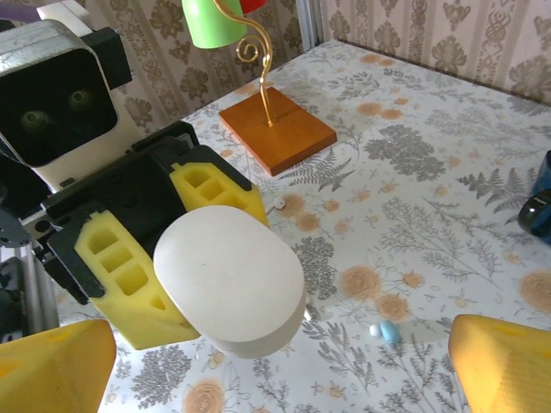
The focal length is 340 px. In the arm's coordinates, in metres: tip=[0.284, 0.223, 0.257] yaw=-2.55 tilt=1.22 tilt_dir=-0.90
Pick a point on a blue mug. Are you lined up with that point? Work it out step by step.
Blue mug: pixel (535, 215)
Where the gripper would land, going straight down: below the image
Error right in the image ≈ 0.199 m
Error up in the image ≈ 0.160 m
Image right, in the arm's axes = (cos(yaw), sin(yaw)) = (cos(-2.55), sin(-2.55)) = (-0.830, -0.558)
Image up, in the arm's axes = (-sin(yaw), cos(yaw)) = (0.558, -0.830)
Move = error right × image right + error up × image up = 0.199 × (-0.830, -0.558) + 0.160 × (0.558, -0.830) = (-0.076, -0.244) m
New position = tip + move = (0.284, 0.223) + (-0.076, -0.244) = (0.208, -0.021) m
Distance to move = √((-0.076)² + (-0.244)²) = 0.256 m
Lined up (within 0.02 m)? 0.256 ≥ 0.02, so no
